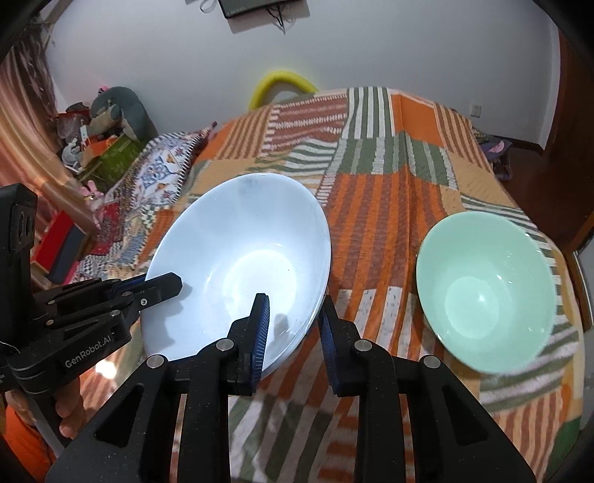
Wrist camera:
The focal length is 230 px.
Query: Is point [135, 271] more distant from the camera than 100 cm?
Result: No.
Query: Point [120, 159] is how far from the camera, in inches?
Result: 41.0 in.
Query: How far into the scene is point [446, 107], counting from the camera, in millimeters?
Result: 410 mm.
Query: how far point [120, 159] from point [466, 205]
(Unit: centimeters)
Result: 158.7 cm.
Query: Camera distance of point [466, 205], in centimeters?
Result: 24.0 cm.
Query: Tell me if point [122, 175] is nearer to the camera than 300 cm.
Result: Yes.
